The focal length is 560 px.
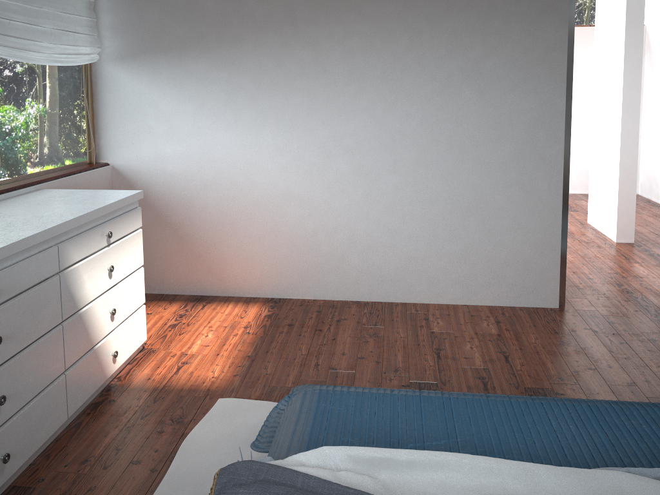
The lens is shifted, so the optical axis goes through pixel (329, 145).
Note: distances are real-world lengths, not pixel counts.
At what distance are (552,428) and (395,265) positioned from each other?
190 centimetres

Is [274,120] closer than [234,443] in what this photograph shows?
No

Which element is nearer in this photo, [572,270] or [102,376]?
[102,376]

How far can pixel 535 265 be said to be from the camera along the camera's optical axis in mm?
3608

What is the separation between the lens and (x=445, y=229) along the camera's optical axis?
12.0 ft

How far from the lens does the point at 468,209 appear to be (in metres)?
3.62

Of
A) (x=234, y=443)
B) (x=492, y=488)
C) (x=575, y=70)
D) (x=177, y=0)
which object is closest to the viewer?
(x=492, y=488)

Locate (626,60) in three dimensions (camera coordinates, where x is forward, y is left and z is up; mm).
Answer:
(4957, -2610, 751)

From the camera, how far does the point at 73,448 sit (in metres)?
2.23

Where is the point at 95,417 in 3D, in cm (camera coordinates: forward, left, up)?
(245, 102, -118)

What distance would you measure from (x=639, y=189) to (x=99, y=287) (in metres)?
7.01

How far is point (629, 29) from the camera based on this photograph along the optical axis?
194 inches

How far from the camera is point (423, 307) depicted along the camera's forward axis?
365 centimetres

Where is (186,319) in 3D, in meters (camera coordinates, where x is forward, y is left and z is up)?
(3.49, 0.89, -1.08)

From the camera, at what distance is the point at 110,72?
381cm

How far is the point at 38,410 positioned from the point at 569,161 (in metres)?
3.12

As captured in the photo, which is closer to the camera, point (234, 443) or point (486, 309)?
point (234, 443)

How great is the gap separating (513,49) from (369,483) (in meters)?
2.70

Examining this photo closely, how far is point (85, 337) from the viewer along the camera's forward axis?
2.46 meters

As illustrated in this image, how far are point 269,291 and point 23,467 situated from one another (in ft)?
6.20

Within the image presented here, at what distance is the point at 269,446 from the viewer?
207cm

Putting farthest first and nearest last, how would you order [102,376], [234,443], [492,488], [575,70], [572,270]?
[575,70] > [572,270] > [102,376] > [234,443] > [492,488]

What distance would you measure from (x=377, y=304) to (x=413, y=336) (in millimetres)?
507
